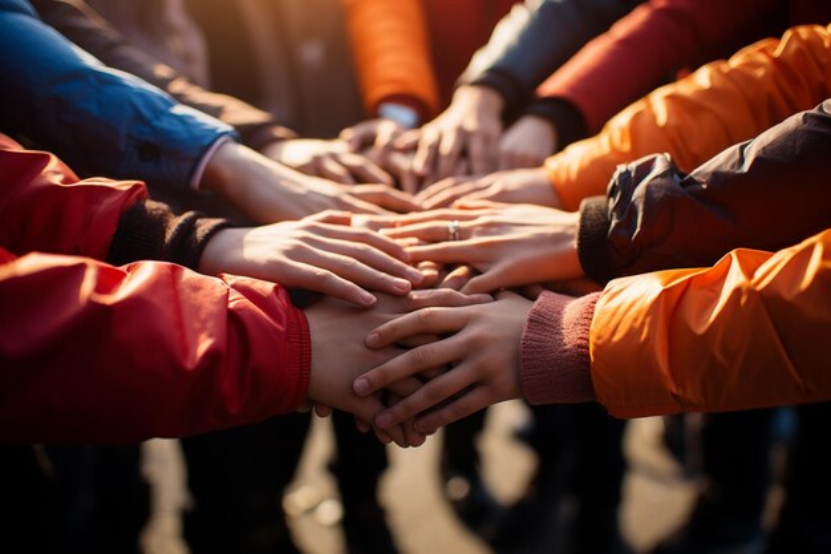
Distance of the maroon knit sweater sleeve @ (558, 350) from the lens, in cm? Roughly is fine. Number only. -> 71
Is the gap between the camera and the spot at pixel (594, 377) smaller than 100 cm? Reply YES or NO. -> YES.
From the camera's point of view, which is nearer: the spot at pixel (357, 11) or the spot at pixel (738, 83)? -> spot at pixel (738, 83)
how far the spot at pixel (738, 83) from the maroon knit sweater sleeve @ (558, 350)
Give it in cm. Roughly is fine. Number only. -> 31
